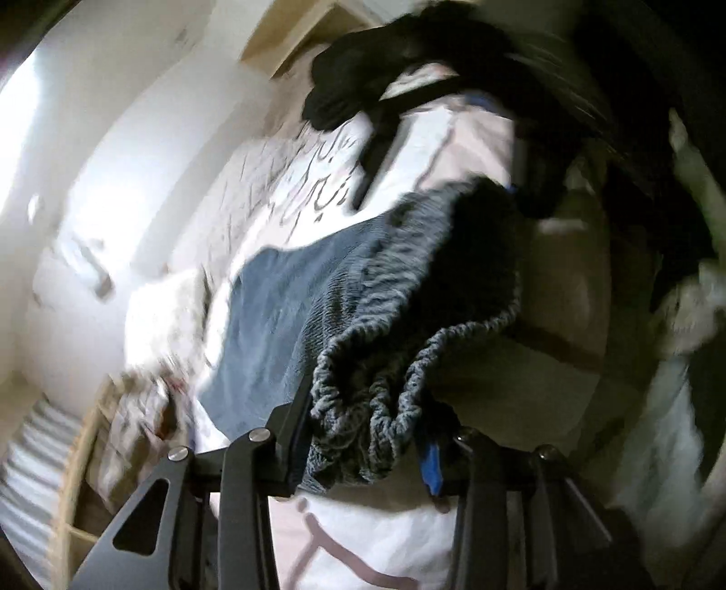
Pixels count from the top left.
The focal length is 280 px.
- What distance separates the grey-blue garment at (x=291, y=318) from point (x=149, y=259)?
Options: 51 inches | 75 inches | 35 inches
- 51 inches
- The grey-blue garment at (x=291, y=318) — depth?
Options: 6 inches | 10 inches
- 10 inches
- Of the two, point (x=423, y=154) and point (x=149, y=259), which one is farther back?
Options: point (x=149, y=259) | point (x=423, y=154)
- point (x=149, y=259)
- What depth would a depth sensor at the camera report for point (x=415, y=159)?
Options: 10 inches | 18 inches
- 10 inches
